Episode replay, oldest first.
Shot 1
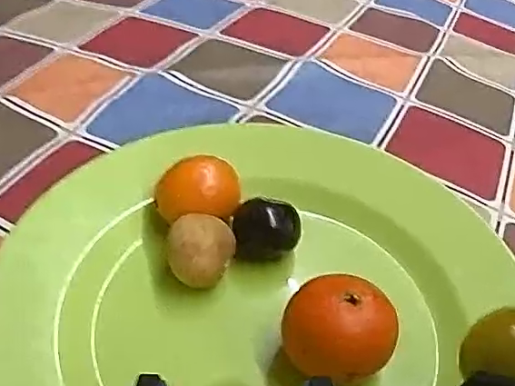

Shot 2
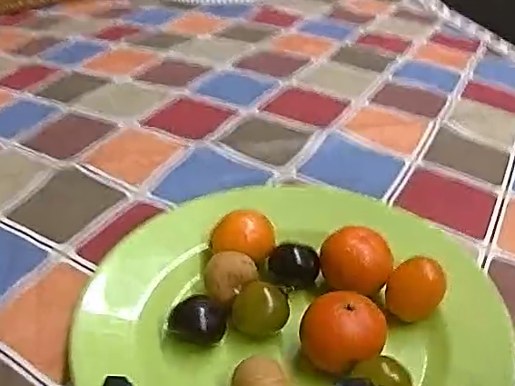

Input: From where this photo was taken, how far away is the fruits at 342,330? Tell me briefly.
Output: Roughly 24.4 cm.
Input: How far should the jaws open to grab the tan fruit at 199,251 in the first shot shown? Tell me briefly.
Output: I'd estimate 2.6 cm.
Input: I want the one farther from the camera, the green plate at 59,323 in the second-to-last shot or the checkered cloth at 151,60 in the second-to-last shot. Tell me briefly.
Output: My answer is the checkered cloth.
